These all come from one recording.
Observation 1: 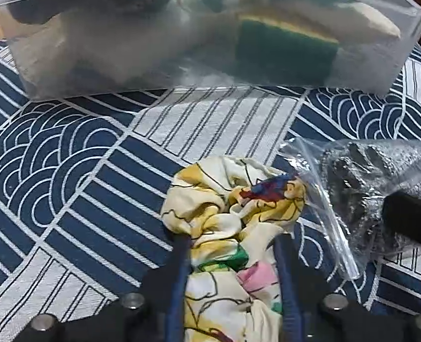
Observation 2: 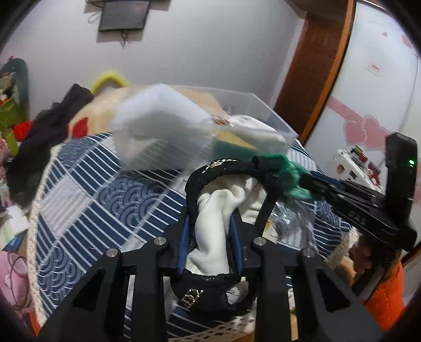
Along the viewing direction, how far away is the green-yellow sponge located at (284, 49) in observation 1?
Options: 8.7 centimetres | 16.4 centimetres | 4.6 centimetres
16.4 centimetres
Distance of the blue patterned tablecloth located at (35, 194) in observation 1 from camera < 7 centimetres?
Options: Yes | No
No
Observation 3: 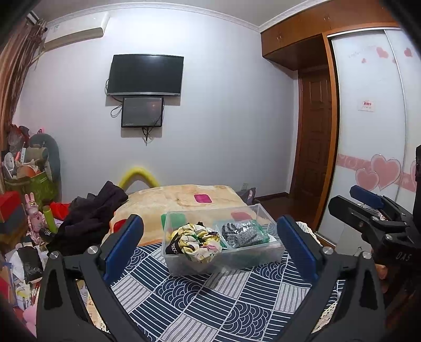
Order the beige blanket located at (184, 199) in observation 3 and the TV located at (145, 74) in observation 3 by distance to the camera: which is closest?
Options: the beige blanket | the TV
the beige blanket
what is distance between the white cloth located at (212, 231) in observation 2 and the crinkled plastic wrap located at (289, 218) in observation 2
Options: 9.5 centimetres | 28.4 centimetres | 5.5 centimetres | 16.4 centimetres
16.4 centimetres
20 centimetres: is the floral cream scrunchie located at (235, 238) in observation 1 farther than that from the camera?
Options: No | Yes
No
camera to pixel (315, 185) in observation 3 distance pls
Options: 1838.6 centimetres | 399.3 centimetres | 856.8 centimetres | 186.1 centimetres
186.1 centimetres
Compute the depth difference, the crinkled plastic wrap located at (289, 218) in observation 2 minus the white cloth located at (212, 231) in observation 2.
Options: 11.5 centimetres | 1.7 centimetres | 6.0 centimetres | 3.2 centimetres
11.5 centimetres
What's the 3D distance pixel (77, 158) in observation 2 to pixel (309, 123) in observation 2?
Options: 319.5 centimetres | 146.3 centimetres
146.3 centimetres
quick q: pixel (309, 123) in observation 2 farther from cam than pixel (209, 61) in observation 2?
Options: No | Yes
No
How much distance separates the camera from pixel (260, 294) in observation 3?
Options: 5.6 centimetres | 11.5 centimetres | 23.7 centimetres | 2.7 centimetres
23.7 centimetres
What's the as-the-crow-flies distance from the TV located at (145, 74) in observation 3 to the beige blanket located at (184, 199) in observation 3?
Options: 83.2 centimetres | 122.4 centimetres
122.4 centimetres
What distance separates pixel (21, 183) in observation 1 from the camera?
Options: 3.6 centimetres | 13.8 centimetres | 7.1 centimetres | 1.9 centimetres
13.8 centimetres
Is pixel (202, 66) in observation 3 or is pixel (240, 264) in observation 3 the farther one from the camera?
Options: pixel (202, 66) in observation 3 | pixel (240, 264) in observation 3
pixel (202, 66) in observation 3
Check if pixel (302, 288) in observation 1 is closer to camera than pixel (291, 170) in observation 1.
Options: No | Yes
Yes
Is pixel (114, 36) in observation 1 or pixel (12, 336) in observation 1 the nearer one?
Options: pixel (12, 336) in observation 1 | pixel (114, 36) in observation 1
pixel (12, 336) in observation 1
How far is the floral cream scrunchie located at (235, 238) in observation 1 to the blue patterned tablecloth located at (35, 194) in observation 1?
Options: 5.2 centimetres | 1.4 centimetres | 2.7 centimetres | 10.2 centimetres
10.2 centimetres
